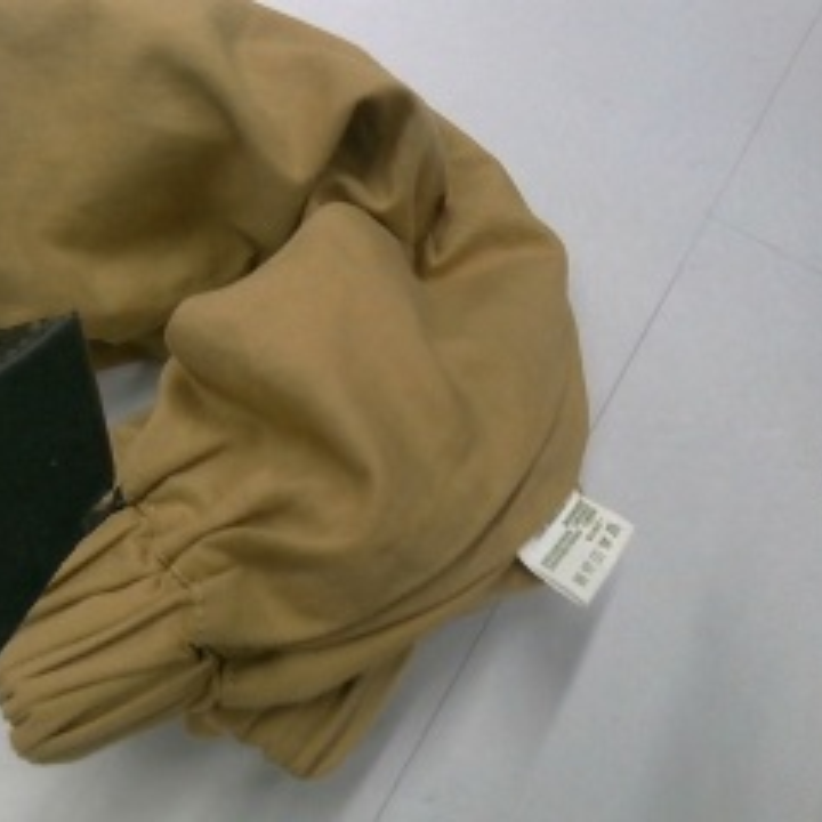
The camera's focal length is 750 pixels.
**Question:** Find the true width of the small white label.
**Answer:** around 16 mm

**Question:** please estimate depth for the small white label
**Answer:** around 162 mm

**Question:** Quick one: depth of the cloth?
**Answer:** around 147 mm

